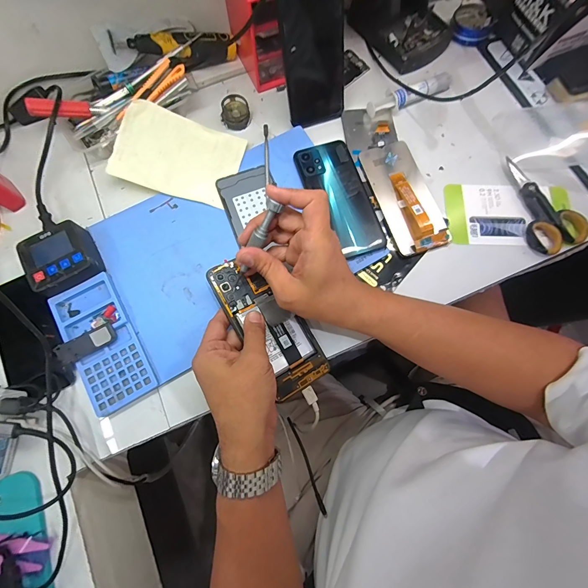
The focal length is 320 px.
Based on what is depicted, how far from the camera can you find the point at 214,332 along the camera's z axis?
32.2cm

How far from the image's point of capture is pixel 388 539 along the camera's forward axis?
239mm

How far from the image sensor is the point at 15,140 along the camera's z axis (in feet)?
1.47

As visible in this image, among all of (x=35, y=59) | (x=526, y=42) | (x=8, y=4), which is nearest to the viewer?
(x=8, y=4)

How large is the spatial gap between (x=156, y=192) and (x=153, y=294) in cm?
13.6

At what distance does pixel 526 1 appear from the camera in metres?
0.44

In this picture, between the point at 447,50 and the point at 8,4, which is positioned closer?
the point at 8,4

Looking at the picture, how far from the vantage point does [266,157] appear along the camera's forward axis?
428 mm

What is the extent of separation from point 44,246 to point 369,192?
395mm

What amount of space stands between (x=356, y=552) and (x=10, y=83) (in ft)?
2.18

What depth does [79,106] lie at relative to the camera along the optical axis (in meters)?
0.41

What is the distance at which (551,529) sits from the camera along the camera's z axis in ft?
0.65

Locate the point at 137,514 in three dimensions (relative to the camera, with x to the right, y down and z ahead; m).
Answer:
(-0.205, 0.289, 0.415)

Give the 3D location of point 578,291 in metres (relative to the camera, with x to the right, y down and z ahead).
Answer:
(0.660, -0.005, 0.736)

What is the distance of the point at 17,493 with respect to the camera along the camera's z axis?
32.1 cm

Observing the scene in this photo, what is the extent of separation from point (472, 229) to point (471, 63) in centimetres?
29.1

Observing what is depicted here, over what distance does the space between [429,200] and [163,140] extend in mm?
355

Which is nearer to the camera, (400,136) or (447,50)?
(400,136)

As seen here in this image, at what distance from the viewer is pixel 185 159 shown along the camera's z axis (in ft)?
1.36

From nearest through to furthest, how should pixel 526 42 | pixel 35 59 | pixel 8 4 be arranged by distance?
1. pixel 8 4
2. pixel 35 59
3. pixel 526 42

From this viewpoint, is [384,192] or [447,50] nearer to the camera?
[384,192]

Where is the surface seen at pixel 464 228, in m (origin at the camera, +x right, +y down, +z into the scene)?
(0.220, -0.085, 0.410)

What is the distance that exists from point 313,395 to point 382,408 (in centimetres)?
22.1
